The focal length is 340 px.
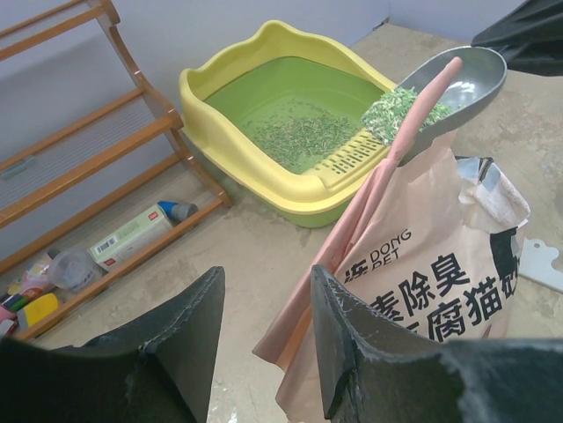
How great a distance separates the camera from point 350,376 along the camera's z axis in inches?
2.94

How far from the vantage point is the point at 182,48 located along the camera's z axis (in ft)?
1.983

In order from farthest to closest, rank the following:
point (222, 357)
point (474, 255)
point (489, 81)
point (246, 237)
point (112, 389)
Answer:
1. point (246, 237)
2. point (222, 357)
3. point (489, 81)
4. point (474, 255)
5. point (112, 389)

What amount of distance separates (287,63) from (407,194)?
21.32 inches

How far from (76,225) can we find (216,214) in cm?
25.4

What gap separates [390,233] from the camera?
195mm

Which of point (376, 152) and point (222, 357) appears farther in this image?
point (376, 152)

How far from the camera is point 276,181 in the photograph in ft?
1.413

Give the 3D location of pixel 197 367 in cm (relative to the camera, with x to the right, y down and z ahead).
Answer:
(-2.6, 4.5, 10.0)

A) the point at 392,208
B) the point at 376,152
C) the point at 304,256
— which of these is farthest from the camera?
the point at 304,256

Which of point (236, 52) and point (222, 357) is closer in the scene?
point (222, 357)

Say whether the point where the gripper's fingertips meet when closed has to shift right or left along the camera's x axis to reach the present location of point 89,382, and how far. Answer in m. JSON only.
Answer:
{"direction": "left", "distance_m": 0.019}

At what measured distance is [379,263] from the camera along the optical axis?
0.659 ft

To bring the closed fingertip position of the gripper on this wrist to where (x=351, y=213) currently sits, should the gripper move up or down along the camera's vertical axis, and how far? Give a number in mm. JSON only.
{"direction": "up", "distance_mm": 25}

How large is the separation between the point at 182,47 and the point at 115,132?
19.8cm

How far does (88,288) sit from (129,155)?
9.82 inches

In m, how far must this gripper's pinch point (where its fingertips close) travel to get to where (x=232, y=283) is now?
0.336

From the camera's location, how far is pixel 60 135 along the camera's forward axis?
1.642 feet

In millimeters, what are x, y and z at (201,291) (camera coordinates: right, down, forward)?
(-27, 25, 110)

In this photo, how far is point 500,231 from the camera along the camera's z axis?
8.71 inches

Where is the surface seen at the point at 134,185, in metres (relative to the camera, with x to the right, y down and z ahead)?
(-0.275, -0.053, 0.618)

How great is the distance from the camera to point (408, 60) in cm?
72.0

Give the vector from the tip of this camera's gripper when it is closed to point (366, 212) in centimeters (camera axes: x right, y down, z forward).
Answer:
(4.9, -2.6, 2.4)

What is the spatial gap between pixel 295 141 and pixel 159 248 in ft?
0.963

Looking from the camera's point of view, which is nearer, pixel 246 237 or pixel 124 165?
pixel 246 237

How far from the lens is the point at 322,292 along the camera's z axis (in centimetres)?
11.6

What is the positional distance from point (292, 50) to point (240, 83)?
0.113 m
